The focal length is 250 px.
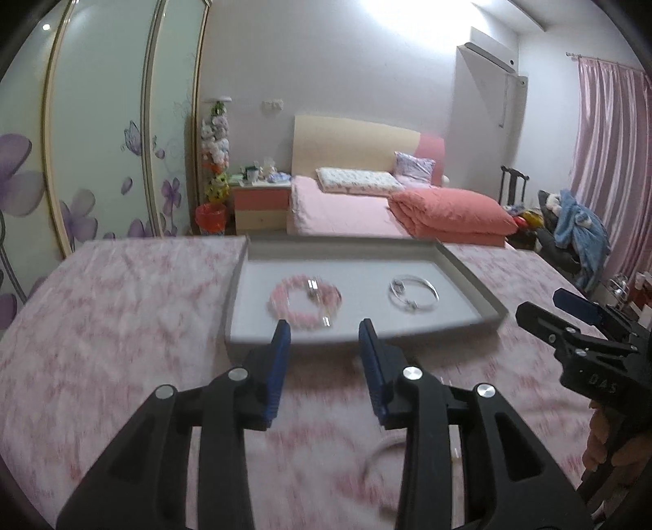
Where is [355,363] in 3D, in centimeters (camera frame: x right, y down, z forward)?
(2.8, 9.2, 22.4)

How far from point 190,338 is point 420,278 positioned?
32.2 centimetres

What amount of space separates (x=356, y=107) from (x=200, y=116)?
1349 millimetres

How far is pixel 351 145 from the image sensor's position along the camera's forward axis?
1995 mm

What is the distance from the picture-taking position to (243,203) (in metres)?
1.844

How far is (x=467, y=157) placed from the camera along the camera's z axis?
224.2cm

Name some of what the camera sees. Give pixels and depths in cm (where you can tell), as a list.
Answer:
- tray (469,281): 33.1 cm
- pink bead bracelet (281,310)

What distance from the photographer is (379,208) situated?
5.218 ft

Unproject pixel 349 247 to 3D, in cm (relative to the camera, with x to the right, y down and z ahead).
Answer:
(3.7, -2.9, 39.3)

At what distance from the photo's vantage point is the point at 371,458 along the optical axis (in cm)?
14.3

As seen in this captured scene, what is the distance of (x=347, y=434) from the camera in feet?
0.529

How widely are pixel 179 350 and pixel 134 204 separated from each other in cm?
130.4

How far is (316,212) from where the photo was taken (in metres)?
1.413

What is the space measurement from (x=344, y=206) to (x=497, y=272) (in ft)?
4.028

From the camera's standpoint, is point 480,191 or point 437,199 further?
point 480,191

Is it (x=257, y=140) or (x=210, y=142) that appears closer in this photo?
(x=210, y=142)

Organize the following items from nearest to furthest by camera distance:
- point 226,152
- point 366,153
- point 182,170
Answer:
point 182,170 → point 226,152 → point 366,153

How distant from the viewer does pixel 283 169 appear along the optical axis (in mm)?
2080
